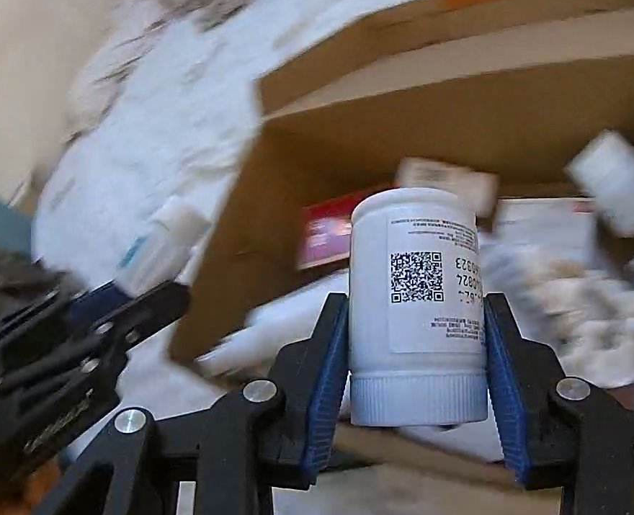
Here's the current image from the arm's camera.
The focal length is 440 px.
Of the QR label near x=416, y=307 and the spot at pixel x=498, y=182, which is a longer way from the camera?
the spot at pixel x=498, y=182
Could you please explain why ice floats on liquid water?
Ice floats because water expands as it freezes, making ice less dense than liquid water.
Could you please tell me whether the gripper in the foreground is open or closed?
Partly open, closed around an object
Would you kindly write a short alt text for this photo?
A black gripper with blue pads holds a white bottle upside down above a cardboard box of assorted items.
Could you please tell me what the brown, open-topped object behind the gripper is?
It is an open cardboard box with various items inside.
